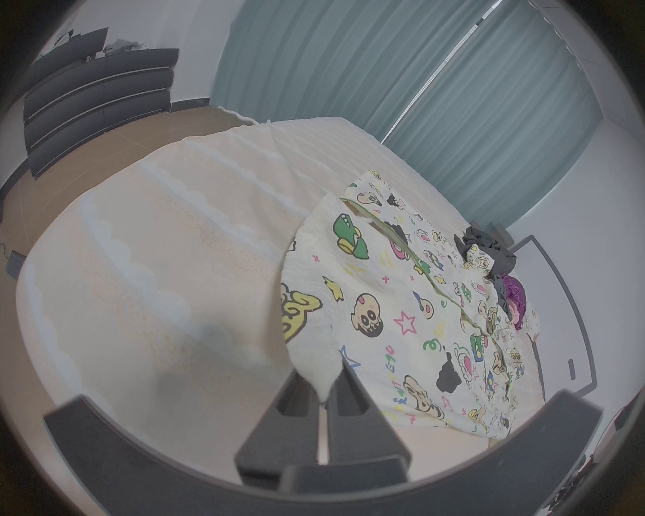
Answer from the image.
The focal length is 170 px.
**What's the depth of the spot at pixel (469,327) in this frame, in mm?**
Close to 226 millimetres.

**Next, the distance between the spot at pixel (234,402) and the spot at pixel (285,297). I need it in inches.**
They're about 2.5 inches apart.

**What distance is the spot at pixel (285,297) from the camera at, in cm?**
I'd estimate 9.7 centimetres.

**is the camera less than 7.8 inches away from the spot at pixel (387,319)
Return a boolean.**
True

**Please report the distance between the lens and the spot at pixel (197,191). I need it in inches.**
Maybe 5.2 inches.

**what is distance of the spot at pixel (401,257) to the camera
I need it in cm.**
Roughly 20.0 centimetres.

